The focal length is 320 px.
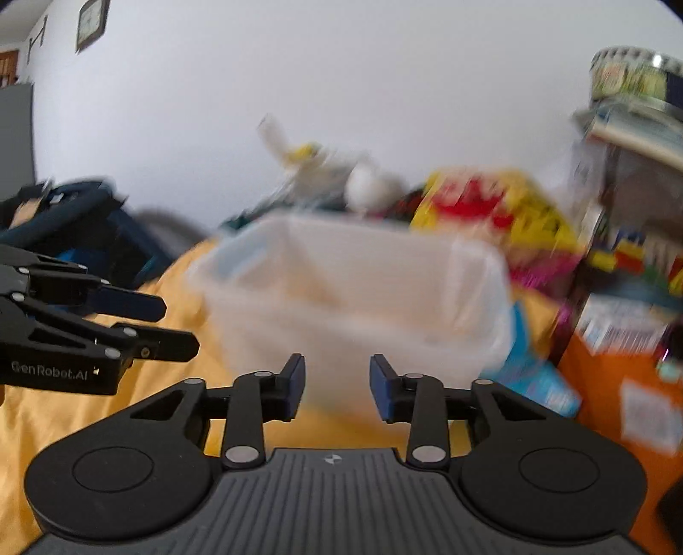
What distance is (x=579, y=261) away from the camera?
0.334 metres

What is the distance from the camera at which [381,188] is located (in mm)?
562

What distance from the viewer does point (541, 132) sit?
1.559ft

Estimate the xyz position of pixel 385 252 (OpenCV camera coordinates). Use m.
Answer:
(0.053, -0.040, 0.363)

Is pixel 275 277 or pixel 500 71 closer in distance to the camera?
pixel 275 277

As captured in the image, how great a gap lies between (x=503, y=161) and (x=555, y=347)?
1.247 feet

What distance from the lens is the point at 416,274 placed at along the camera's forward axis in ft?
1.186

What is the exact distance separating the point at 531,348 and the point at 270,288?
321mm

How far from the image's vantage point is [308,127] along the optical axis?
66.2 cm

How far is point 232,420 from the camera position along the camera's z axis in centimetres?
6.9

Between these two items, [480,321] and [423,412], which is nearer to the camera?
[423,412]

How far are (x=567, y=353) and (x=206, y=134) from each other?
94.0 centimetres

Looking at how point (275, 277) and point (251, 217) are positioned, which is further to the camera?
point (251, 217)

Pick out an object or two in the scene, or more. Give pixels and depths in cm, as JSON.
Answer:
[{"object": "yellow-red bag", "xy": [491, 205], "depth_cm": 37.5}]

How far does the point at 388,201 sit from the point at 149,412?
565mm

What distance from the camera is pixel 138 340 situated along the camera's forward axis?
0.137 metres

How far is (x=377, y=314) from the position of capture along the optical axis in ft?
1.330

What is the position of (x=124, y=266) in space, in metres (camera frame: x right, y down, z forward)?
(-0.633, -0.061, 0.783)
